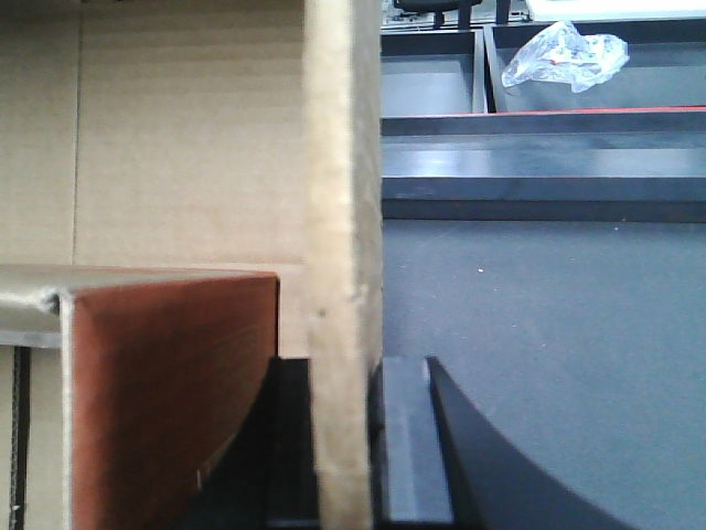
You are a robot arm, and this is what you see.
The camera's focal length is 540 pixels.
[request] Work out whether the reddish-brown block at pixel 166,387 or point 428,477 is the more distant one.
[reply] reddish-brown block at pixel 166,387
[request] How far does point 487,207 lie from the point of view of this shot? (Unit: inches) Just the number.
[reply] 27.7
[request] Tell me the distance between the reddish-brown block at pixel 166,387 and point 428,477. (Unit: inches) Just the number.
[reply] 3.0
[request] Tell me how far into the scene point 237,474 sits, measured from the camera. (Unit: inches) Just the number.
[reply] 3.1
